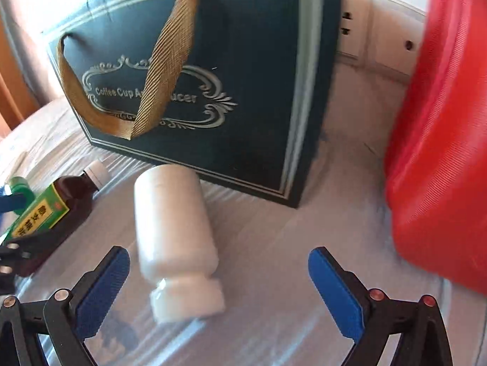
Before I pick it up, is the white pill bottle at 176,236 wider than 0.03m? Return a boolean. true
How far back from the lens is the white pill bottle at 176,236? 0.116m
